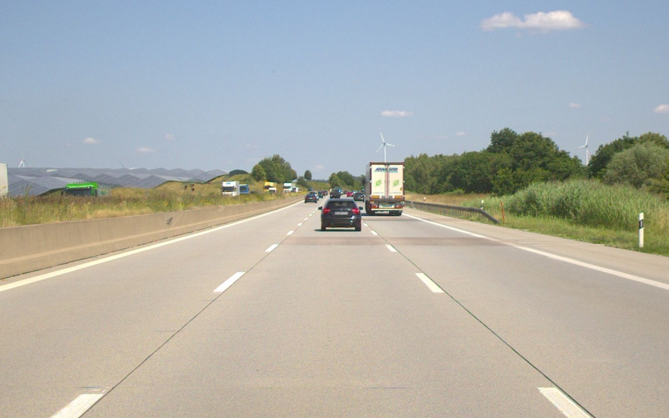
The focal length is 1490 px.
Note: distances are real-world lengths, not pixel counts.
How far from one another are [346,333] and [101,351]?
121 inches

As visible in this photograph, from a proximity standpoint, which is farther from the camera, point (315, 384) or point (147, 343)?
point (147, 343)

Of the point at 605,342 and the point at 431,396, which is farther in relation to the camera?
the point at 605,342

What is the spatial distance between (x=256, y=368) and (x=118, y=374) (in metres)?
1.26

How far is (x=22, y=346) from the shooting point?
14.9 m

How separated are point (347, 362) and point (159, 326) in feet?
13.0

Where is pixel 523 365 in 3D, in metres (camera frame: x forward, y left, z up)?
(13.52, -1.72, -1.41)

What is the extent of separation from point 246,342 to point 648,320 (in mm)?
5604

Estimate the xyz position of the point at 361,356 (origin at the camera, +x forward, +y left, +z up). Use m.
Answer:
(14.16, -0.26, -1.39)

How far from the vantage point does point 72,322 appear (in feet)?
57.9

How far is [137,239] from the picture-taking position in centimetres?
4298

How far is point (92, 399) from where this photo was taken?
11.1 meters

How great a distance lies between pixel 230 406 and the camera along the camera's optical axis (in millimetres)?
10729

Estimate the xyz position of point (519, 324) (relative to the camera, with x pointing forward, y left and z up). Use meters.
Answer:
(17.72, -2.20, -1.37)

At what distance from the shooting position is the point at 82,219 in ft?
116

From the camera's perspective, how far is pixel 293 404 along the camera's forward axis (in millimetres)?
10927

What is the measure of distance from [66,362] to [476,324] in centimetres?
595

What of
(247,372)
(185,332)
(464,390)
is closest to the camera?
(464,390)

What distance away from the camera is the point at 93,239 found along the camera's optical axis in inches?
1422

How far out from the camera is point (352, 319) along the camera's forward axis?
59.7 feet

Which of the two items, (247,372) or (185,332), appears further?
(185,332)

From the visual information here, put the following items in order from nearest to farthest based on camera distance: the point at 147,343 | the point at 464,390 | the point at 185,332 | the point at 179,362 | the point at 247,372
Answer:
the point at 464,390 < the point at 247,372 < the point at 179,362 < the point at 147,343 < the point at 185,332

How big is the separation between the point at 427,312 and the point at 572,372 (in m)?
6.72
